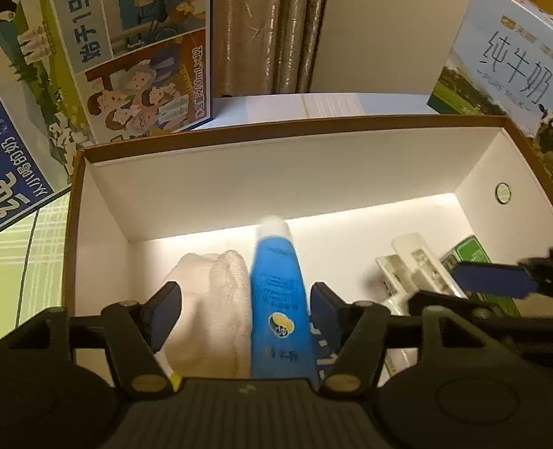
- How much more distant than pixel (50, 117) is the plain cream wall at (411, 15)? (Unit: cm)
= 39.2
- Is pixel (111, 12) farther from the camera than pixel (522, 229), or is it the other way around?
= pixel (522, 229)
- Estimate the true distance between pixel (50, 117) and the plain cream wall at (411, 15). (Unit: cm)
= 73.7
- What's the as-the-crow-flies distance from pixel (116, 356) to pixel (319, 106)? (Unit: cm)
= 36.7
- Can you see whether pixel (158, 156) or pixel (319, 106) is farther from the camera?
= pixel (319, 106)
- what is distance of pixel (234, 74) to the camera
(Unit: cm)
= 132.6
